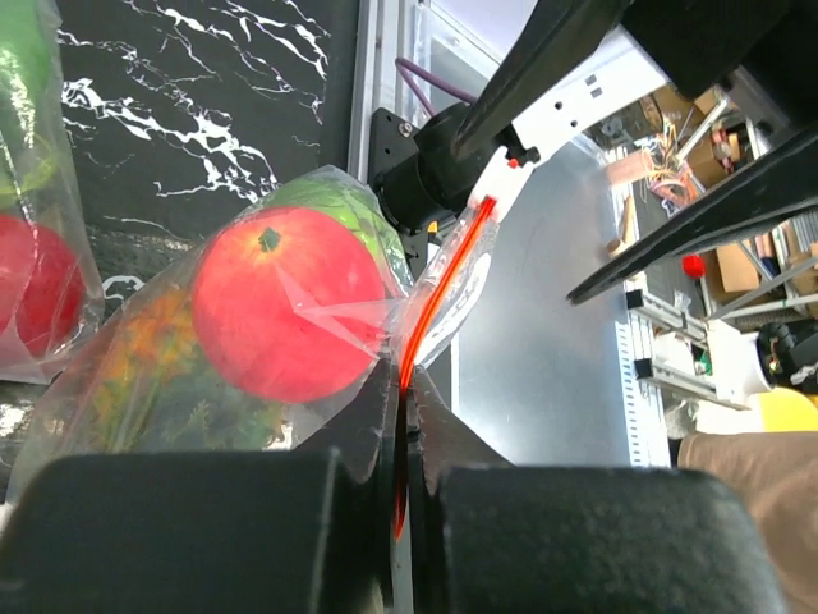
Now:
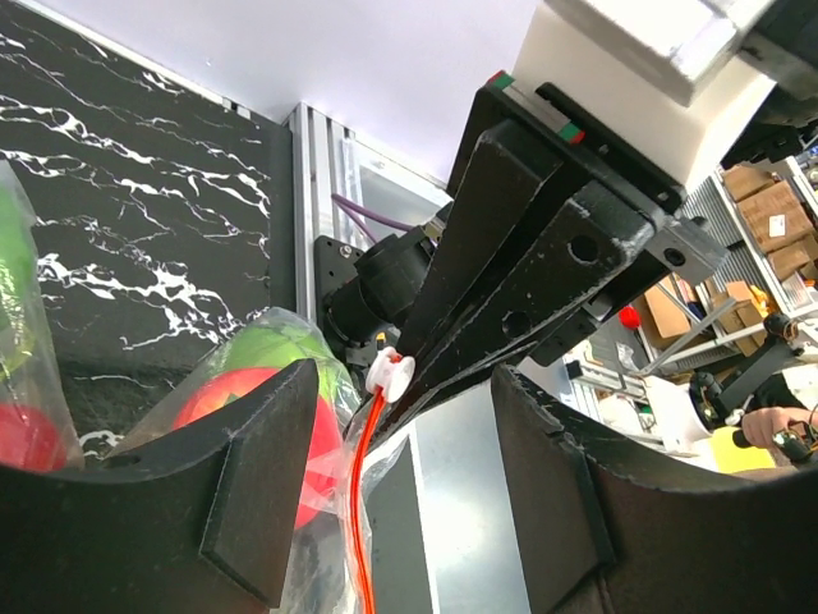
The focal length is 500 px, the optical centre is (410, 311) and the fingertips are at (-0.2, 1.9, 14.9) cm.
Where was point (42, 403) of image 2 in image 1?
[62, 231]
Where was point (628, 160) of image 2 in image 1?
out of view
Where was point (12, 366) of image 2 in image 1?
[27, 184]
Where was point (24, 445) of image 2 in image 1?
[31, 259]
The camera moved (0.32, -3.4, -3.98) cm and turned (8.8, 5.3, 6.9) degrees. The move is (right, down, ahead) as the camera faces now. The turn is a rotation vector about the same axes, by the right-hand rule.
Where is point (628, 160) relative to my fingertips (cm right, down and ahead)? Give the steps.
Same point in image 1: out of view, so can't triangulate
Depth ≈ 13.1 cm
Right of the camera = (x - centre x) · depth / focal length = (628 - 410) · 13.1 / 500 = 5.7 cm
Down from the camera = (y - centre y) · depth / focal length = (160 - 311) · 13.1 / 500 = -4.0 cm
Offset = (right, down, depth) - fingertips = (5.7, -4.0, 13.1) - (-0.2, 1.9, 14.9) = (5.9, -5.9, -1.8) cm
Between the fingers? no
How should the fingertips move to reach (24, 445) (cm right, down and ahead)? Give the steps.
Same point in image 1: (31, 259)
Lens distortion: small
Corrected for the turn = (31, 259) rotated by (-8.8, -5.3, -6.9) degrees = (-48, 387)
Shift in x = -48 - 24 = -72 px
Pixels from centre = -48 - 410 = -458 px
Depth = (focal length · move right - pixels from centre · move ahead) / shift = (500 · 0.32 - (-458) · (-3.98)) / (-72) = (160 - 1822.84) / (-72) = -1662.84 / (-72) = 23.1 cm
Right of the camera ≈ -18.1 cm
Down from the camera ≈ 6.3 cm
Offset = (right, down, depth) - fingertips = (-18.1, 6.3, 23.1) - (-0.2, 1.9, 14.9) = (-17.9, 4.4, 8.2) cm
Between the fingers? no
